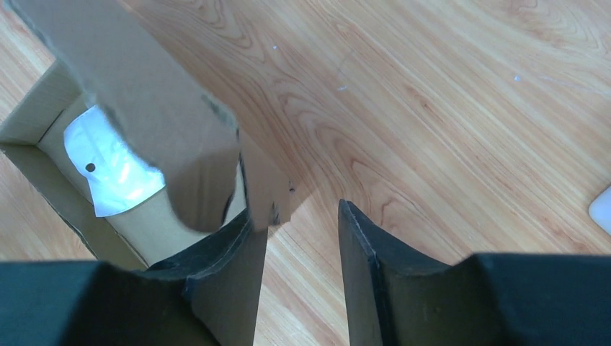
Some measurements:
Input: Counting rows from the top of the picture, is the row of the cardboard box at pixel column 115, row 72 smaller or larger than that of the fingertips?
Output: Smaller
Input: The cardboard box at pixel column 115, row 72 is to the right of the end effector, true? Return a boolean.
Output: False
